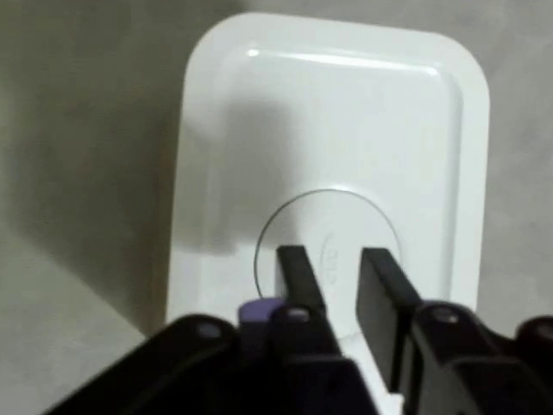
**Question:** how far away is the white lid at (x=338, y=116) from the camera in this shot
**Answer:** 8.2 inches.

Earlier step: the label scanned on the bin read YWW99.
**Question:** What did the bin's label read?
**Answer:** YWW99

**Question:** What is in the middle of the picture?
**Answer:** It is a white, rounded rectangular object that looks like a bin or box lid.

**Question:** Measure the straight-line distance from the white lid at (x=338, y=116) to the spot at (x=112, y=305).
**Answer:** 7.9 inches.

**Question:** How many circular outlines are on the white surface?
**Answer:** There is one circular outline.

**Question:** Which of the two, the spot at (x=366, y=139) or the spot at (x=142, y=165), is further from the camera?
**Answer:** The spot at (x=142, y=165).

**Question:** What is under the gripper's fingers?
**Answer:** The white rounded rectangular object

